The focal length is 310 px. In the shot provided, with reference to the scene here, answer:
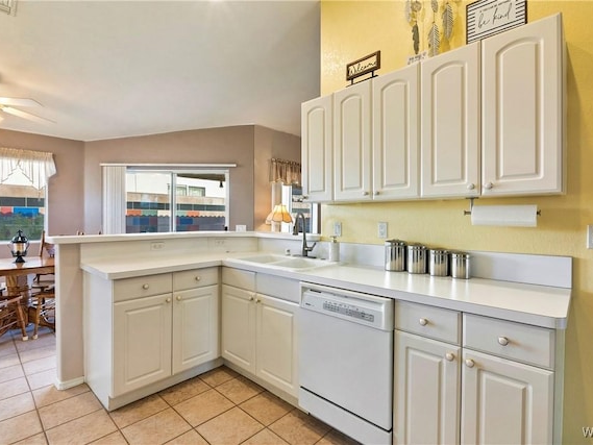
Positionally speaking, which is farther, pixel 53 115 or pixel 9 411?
pixel 53 115

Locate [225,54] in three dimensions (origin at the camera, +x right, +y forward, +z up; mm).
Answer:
(-659, 2910, 1570)

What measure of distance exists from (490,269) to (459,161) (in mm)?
646

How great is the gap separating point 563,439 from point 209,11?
3.38m

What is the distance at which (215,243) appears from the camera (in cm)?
300

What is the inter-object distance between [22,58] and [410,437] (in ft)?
12.9

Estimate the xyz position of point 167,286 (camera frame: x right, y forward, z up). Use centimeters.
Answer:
(-90, 219, -44)

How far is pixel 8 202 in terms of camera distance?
15.2ft

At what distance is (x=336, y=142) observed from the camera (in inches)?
83.5

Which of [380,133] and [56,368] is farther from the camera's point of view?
[56,368]

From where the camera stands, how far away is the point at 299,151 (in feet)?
18.9

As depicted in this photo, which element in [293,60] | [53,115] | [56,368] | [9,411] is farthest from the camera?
[53,115]

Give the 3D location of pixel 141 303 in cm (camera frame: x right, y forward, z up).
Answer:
(-102, 207, -53)

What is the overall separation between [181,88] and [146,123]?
140 centimetres

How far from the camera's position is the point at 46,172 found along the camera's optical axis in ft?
16.1

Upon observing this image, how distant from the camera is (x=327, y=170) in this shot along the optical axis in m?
2.18

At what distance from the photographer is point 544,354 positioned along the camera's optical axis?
3.51 feet

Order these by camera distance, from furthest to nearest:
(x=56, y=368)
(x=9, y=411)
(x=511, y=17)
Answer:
(x=56, y=368)
(x=9, y=411)
(x=511, y=17)

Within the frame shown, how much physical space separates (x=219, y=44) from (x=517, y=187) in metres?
2.59

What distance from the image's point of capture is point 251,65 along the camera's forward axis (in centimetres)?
315

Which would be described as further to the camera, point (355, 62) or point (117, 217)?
point (117, 217)

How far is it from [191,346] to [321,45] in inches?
103

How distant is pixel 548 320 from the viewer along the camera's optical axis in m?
1.05
